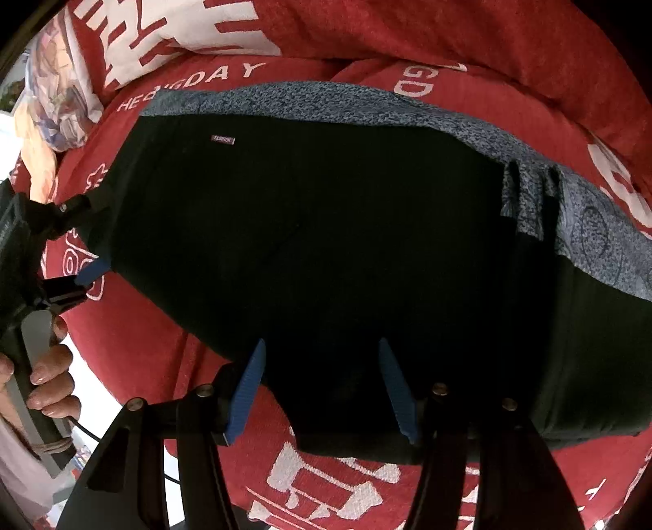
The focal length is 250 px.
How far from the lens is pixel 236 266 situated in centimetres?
14.5

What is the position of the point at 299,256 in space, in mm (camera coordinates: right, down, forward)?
(-12, -11, 137)

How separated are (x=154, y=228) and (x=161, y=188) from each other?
3.6 cm

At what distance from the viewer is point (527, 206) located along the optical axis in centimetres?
9.2

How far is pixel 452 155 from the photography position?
11.7cm

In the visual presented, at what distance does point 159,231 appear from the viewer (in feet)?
0.53

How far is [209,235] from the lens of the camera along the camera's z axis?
15.3 centimetres

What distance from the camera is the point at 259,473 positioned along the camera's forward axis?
0.14 meters

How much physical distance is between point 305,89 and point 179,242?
139 millimetres

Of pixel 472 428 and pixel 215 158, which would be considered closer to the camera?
pixel 472 428

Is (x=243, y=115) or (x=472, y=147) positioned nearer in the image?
(x=472, y=147)

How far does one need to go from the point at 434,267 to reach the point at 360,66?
20.4 centimetres

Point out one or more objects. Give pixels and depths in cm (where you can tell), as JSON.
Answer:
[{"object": "small label", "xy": [223, 140], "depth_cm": 16.2}, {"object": "patterned pillow", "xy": [53, 102]}, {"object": "red blanket", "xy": [135, 347], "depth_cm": 17.8}]

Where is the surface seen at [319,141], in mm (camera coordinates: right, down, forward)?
(-1, -88, 147)

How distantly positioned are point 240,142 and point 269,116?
0.03 m

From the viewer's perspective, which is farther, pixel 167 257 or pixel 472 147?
pixel 167 257

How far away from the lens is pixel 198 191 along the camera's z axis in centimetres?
16.1

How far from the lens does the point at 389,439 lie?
101mm
